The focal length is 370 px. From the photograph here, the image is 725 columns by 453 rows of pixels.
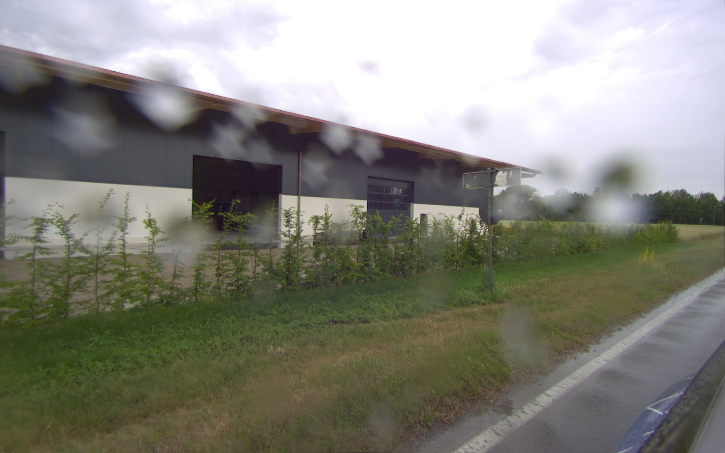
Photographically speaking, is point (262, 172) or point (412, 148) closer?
point (412, 148)

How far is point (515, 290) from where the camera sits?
8.94 m

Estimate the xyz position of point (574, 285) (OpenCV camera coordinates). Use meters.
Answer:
(5.37, 1.50, 9.27)

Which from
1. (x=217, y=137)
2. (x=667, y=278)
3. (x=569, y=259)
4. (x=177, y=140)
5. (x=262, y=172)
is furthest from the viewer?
(x=262, y=172)

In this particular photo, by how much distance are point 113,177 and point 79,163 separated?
60.6 inches

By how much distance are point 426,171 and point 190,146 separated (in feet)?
71.1

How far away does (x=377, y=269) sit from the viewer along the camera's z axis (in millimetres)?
9141

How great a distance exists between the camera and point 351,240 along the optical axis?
29.4 feet

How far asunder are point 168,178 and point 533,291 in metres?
19.7

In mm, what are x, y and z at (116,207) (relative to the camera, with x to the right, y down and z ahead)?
(-12634, -722, 19642)

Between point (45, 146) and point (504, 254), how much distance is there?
21043 mm

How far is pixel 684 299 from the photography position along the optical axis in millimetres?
7237

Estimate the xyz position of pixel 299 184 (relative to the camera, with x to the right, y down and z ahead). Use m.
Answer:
(-4.18, -2.61, 26.72)

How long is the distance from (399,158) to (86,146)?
22.9 m

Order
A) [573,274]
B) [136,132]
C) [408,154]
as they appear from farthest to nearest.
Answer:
[408,154] → [136,132] → [573,274]

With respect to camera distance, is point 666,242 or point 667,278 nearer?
point 667,278

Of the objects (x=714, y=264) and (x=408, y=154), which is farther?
(x=408, y=154)

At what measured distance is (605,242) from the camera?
20927 millimetres

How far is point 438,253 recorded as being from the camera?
36.3 ft

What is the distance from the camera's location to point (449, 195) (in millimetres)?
38739

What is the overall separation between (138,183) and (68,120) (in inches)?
161

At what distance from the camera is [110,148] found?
63.7 feet

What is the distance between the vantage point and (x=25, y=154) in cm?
1725
